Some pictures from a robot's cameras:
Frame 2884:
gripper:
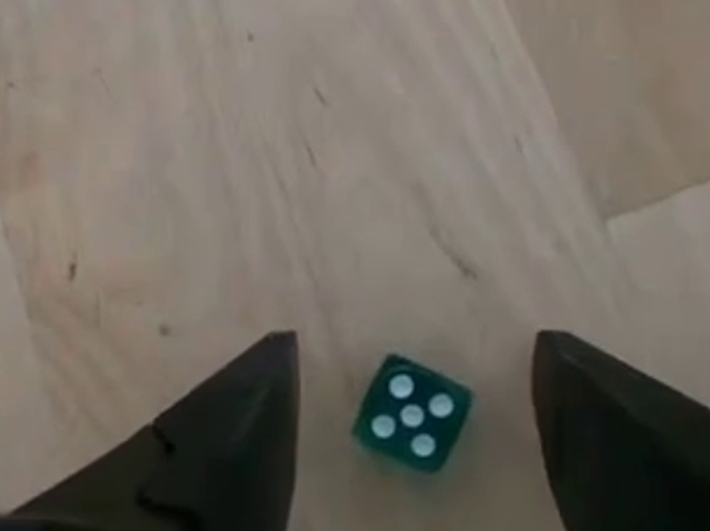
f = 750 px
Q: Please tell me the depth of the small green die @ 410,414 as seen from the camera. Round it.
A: 11cm
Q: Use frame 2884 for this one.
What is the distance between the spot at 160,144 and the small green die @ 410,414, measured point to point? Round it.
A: 6cm
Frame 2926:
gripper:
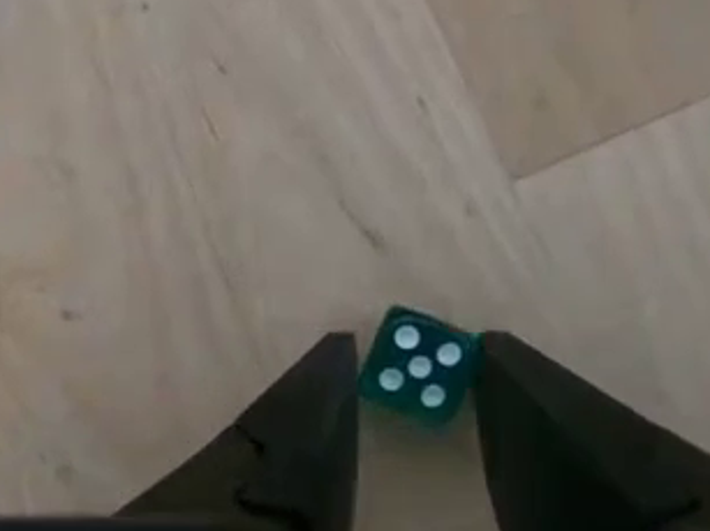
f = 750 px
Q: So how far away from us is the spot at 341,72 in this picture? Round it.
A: 12cm
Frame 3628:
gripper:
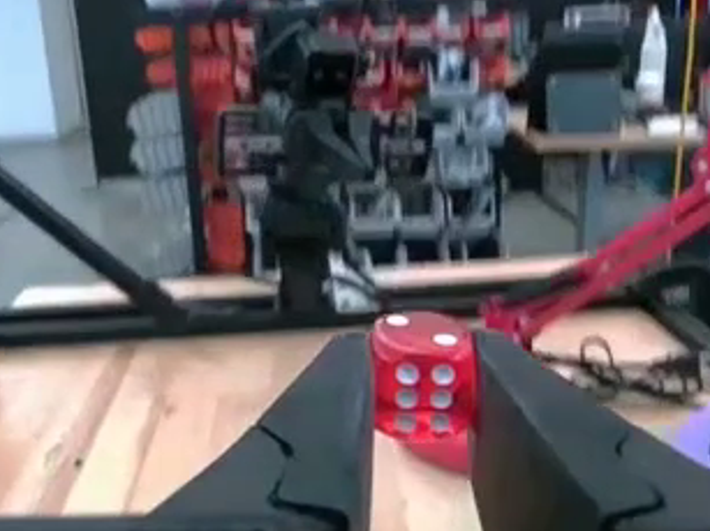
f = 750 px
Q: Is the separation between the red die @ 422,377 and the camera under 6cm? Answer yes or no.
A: no
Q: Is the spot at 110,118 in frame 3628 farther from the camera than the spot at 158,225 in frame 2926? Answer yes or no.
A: yes
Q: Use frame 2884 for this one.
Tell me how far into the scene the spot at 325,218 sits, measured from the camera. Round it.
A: 12cm
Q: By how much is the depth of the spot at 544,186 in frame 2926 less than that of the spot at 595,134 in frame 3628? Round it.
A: 207cm
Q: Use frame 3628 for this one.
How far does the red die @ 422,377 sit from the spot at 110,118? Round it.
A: 408cm
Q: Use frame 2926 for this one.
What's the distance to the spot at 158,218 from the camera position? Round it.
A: 12cm
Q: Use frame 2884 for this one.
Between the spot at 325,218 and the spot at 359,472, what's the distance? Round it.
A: 4cm
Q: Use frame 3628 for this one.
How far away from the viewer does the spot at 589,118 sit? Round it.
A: 218cm
